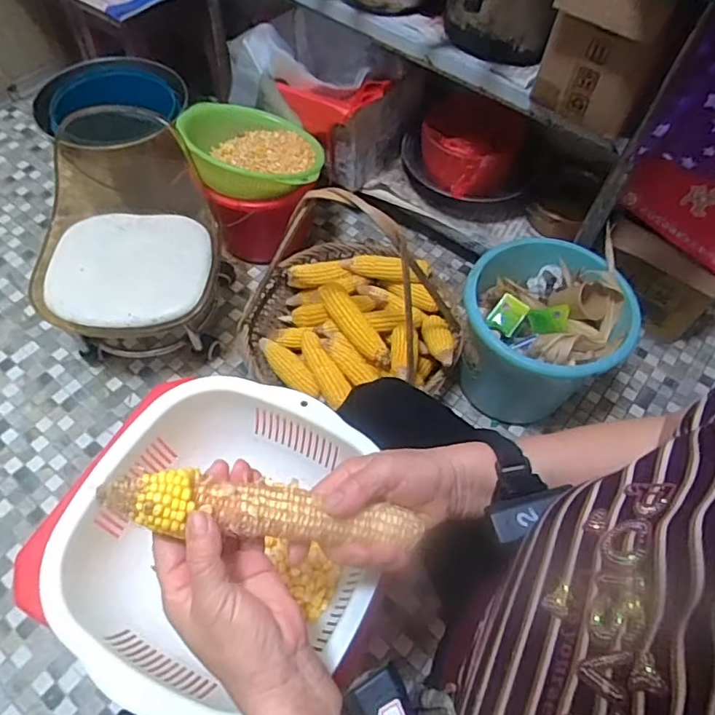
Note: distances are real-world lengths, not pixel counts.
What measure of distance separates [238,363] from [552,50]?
0.790 m

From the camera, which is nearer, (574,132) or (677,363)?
(574,132)

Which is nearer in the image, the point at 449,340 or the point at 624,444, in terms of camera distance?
the point at 624,444

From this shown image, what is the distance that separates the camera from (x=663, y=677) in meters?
0.240

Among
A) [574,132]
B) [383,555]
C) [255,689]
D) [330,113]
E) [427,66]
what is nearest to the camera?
[255,689]

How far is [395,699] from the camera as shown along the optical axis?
31.6 cm

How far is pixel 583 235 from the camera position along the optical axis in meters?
1.031

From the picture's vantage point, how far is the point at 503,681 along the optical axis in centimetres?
30.4

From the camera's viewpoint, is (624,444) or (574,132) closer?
(624,444)

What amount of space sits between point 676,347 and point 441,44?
789mm

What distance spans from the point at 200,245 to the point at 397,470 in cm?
81.9

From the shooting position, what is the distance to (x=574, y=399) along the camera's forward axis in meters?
1.130

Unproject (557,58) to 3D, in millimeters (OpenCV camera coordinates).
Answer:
(298, -446, 828)

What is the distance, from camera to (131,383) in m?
1.144

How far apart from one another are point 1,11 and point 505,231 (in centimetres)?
137.6

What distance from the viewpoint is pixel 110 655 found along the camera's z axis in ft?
1.358

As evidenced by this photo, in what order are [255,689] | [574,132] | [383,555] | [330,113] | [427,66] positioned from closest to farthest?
[255,689]
[383,555]
[574,132]
[427,66]
[330,113]

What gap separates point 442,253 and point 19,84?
1285 millimetres

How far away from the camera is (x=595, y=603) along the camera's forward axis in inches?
11.49

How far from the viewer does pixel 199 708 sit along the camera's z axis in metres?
0.403

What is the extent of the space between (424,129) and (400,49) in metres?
0.159

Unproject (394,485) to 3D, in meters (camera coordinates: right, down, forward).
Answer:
(0.027, 0.092, 0.401)

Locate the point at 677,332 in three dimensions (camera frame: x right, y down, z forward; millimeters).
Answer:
(693, -54, 1203)
